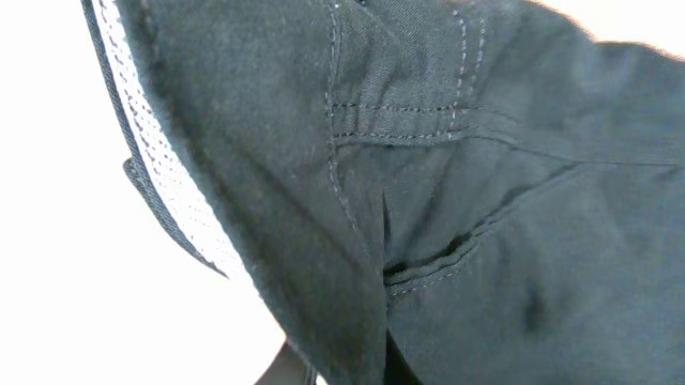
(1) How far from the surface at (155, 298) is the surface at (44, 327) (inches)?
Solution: Somewhere around 1.8 in.
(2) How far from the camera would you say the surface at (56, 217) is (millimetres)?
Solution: The surface at (56, 217) sits about 151 mm away.
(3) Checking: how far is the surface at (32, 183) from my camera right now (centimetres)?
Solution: 15.1 cm or so.
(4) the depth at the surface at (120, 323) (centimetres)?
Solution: The depth is 15.1 cm.
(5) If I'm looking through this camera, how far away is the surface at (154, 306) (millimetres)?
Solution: About 154 mm.
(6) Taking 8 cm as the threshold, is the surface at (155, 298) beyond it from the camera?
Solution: yep
